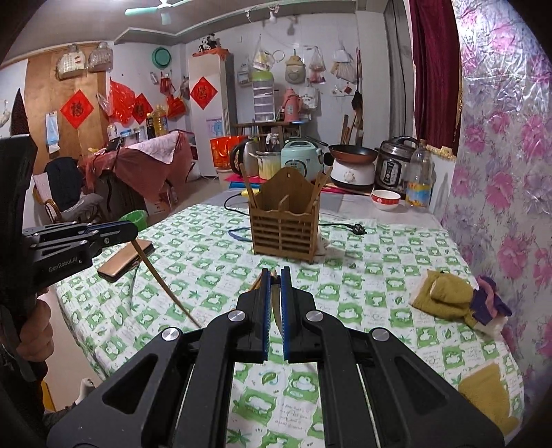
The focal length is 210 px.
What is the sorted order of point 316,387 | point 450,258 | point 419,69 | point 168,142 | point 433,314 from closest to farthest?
point 316,387 < point 433,314 < point 450,258 < point 419,69 < point 168,142

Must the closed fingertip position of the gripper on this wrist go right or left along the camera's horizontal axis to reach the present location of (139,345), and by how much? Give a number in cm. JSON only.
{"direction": "left", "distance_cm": 21.2}

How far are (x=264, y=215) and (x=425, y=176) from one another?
708 millimetres

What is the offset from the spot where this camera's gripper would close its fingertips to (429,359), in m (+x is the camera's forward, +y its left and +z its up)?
(0.070, -0.224, -0.168)

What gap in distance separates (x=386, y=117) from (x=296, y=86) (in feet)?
3.637

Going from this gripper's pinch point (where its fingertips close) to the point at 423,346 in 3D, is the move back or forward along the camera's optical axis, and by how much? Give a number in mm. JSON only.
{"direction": "forward", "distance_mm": 94}

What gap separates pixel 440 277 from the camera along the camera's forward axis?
0.936 feet

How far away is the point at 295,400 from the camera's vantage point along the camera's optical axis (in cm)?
18.6

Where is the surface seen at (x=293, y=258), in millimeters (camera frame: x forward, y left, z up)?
(483, -38, -87)

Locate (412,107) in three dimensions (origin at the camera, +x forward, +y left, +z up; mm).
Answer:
(1724, -1477, 1232)

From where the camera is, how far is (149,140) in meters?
1.551

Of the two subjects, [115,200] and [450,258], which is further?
[115,200]

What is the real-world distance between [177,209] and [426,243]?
2.116 metres

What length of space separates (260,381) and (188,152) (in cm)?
225.5

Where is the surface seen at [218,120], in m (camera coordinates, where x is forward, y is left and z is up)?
(2.374, 0.720, 1.240)

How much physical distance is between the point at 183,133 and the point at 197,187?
834mm

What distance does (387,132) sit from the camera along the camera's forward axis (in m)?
1.952

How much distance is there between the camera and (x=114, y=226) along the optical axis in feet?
0.496

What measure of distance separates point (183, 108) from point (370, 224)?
309.0cm

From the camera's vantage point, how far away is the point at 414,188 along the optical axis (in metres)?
0.712

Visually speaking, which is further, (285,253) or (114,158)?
(114,158)

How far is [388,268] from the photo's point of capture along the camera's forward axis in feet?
1.371

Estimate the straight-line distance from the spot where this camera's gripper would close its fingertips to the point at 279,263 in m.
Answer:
0.342

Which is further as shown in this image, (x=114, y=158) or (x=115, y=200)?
(x=115, y=200)

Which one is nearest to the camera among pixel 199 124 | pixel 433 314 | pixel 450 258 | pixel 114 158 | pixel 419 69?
pixel 433 314

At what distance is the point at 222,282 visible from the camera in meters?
0.405

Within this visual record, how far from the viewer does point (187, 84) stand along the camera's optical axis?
2.404 meters
